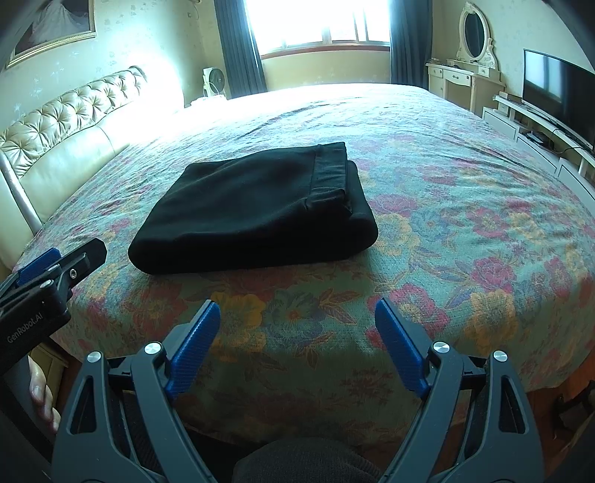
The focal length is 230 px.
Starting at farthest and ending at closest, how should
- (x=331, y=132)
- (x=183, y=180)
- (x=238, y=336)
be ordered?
(x=331, y=132) → (x=183, y=180) → (x=238, y=336)

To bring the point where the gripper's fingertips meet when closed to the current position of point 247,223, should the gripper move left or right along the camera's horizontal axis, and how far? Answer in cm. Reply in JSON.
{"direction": "left", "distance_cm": 5.5}

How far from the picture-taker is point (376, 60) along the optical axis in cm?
233.4

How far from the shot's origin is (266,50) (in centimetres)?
239.8

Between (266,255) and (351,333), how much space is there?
0.12 metres

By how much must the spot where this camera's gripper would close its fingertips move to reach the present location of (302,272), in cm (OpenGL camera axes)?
(0.4, 0.3, -11.1)

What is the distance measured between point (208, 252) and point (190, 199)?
0.11m

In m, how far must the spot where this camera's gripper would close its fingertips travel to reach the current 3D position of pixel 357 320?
0.09

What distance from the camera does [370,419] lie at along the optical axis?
0.435 ft

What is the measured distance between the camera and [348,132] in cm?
53.2

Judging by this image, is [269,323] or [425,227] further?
[425,227]

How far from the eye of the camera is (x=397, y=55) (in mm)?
2101

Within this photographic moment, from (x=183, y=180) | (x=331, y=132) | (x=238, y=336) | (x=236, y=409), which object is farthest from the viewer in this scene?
(x=331, y=132)

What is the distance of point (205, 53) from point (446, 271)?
142.30 inches

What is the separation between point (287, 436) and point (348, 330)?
0.352ft

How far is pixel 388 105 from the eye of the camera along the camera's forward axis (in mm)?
753

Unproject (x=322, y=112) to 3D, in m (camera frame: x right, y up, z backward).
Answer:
(0.089, 0.460, -0.726)

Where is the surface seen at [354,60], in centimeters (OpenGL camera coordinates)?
(79.0, 252.4, -239.1)

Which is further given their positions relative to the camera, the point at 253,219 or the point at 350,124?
the point at 350,124

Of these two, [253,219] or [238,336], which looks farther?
[253,219]

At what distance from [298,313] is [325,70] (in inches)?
134.47

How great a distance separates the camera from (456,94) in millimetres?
1740

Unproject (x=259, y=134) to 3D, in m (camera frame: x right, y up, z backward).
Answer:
(-0.112, 0.313, -0.618)

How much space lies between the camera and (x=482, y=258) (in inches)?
8.17

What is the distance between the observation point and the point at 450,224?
25.3 cm

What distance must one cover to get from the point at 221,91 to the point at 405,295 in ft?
10.32

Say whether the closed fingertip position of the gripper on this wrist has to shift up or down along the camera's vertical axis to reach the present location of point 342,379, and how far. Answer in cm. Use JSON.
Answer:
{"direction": "down", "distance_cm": 7.6}
